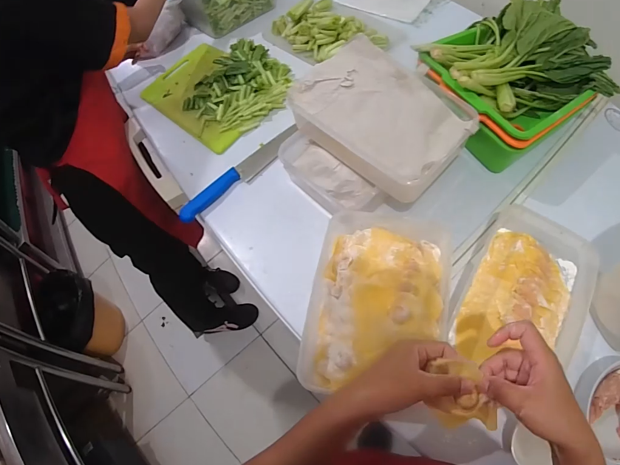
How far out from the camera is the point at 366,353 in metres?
0.417

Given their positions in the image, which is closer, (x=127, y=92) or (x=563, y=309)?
(x=563, y=309)

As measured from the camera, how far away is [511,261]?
0.480 metres

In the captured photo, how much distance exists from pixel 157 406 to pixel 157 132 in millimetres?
1139

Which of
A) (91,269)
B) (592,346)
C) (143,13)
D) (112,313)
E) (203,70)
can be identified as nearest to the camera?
(592,346)

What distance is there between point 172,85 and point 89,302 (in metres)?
0.953

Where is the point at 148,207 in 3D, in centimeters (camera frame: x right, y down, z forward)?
(-35.4, -5.3, 75.6)

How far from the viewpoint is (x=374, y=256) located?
18.33 inches

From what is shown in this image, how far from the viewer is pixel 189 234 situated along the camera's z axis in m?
0.962

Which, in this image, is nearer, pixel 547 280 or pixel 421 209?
pixel 547 280

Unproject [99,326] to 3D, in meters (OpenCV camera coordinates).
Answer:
(-0.885, 0.371, 1.327)

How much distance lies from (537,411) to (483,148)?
0.459 meters

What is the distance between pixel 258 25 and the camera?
33.30 inches

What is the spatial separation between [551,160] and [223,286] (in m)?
1.299

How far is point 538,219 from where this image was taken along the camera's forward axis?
49.1 centimetres

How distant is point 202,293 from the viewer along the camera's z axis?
4.551 feet

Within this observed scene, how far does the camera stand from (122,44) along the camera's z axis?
0.503 m

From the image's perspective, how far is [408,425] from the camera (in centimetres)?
42.2

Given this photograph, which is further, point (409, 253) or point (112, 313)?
point (112, 313)

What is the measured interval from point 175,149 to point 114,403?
4.291 feet

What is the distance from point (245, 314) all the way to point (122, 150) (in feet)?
3.057

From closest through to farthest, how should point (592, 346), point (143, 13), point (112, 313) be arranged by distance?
1. point (592, 346)
2. point (143, 13)
3. point (112, 313)

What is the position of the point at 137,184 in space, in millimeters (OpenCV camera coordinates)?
(-352, -93, 694)
